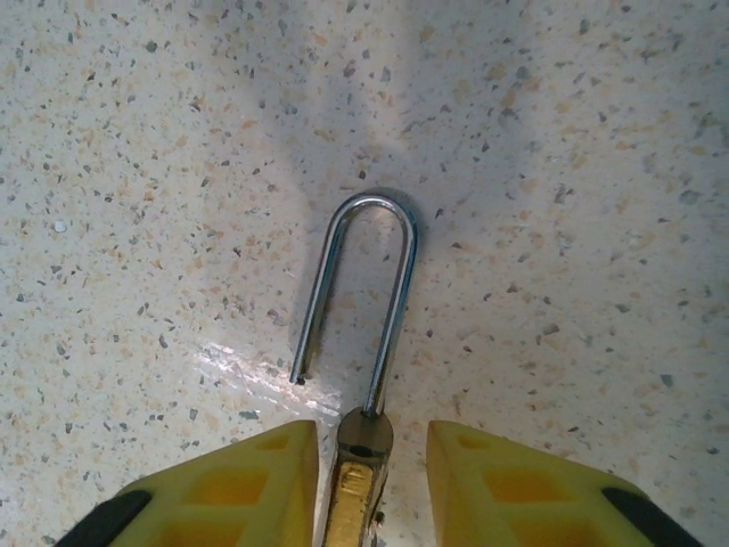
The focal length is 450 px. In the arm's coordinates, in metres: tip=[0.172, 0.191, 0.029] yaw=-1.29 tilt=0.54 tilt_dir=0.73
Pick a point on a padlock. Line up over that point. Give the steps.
Padlock: at (362, 456)
Going straight down, the gripper lands at: (388, 422)
Offset right in the picture ≈ -0.005 m
Offset up in the picture ≈ -0.005 m
Picture right, in the arm's axes = (cos(yaw), sin(yaw)) = (cos(-1.29), sin(-1.29)) = (0.277, -0.961)
Picture up, in the arm's axes = (-sin(yaw), cos(yaw)) = (0.961, 0.277)
Move = offset right * picture right + offset up * picture up = -0.005 * (0.277, -0.961) + (-0.005) * (0.961, 0.277) = (-0.006, 0.003) m
Target = tip + move = (0.172, 0.191) + (-0.006, 0.003) = (0.166, 0.194) m
Distance to move = sqrt((-0.006)^2 + 0.003^2) = 0.007 m
Lined up already (within 0.02 m)? 0.007 < 0.02, so yes
